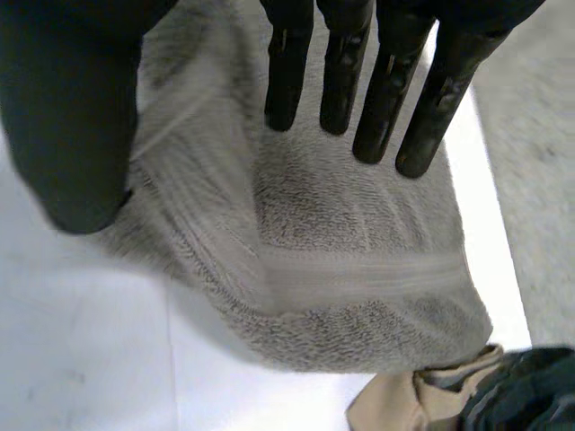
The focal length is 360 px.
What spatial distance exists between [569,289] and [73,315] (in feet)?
1.93

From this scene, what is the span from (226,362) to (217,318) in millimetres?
20

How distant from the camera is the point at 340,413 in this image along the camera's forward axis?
0.670ft

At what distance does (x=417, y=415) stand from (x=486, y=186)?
1.340 feet

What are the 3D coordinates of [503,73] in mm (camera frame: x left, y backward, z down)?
(-340, -543, -216)

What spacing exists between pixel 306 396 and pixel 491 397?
0.14 m

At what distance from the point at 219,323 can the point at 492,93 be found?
0.58m

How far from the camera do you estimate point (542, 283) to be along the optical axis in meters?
0.50

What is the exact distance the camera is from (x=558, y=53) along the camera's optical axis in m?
0.49

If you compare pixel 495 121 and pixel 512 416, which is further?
pixel 495 121

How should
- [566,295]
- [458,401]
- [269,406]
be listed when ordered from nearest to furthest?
[269,406] < [458,401] < [566,295]

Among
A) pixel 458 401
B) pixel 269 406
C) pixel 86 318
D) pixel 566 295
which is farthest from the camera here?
pixel 566 295

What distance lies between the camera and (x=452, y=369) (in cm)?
24.9

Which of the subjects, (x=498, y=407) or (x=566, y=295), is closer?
(x=498, y=407)

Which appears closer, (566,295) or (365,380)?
(365,380)

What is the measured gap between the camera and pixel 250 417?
16.4cm

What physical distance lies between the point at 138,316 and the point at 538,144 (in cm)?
58.1

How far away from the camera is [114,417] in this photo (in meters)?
0.13

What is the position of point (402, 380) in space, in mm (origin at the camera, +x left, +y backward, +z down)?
(-76, -227, 108)

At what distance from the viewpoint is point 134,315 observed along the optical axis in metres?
0.14

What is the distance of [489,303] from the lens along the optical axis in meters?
0.41

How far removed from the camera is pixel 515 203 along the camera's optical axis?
1.732 feet

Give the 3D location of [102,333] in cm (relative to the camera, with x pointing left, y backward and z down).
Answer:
(6.8, -13.1, 4.5)
